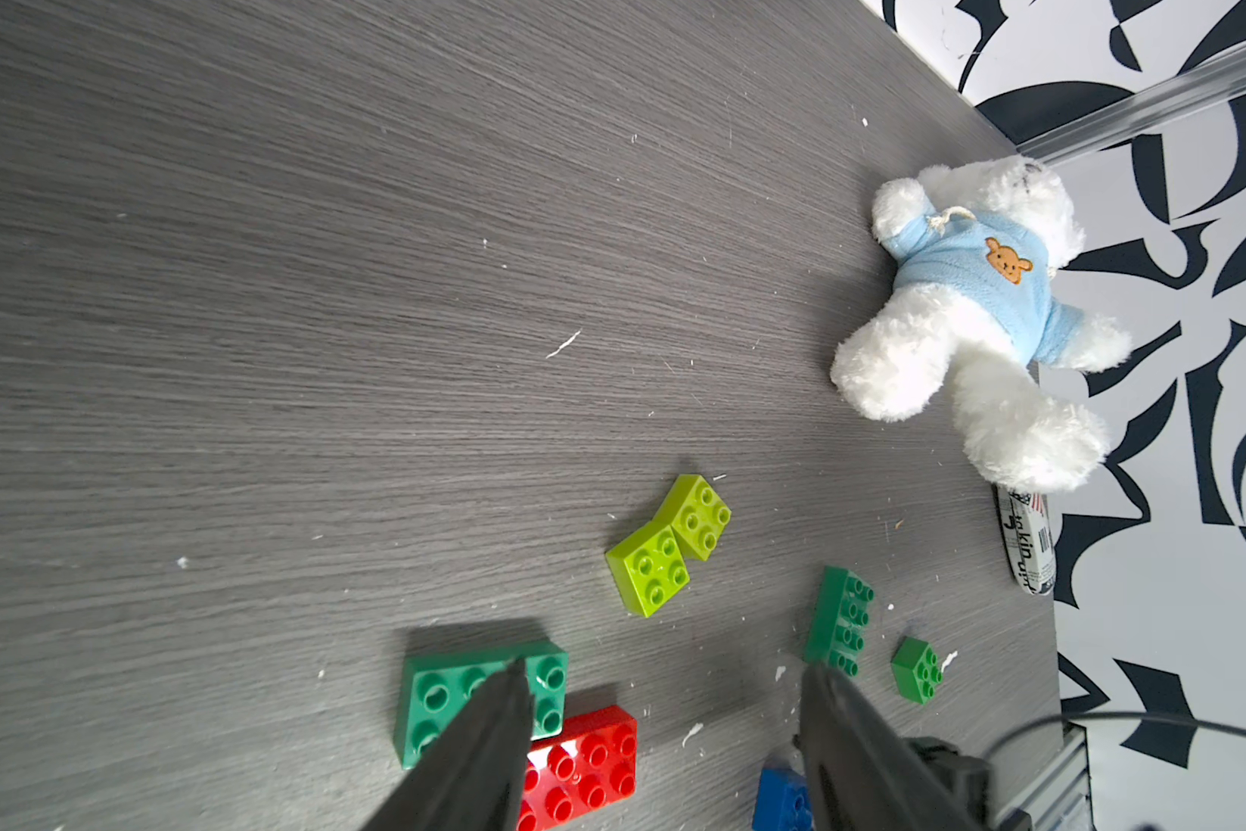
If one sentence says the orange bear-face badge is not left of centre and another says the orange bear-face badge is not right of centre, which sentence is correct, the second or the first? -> the first
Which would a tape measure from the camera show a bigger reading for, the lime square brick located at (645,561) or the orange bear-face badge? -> the orange bear-face badge
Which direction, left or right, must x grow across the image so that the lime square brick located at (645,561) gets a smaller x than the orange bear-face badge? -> right
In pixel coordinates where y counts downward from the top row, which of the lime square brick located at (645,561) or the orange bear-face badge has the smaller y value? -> the orange bear-face badge
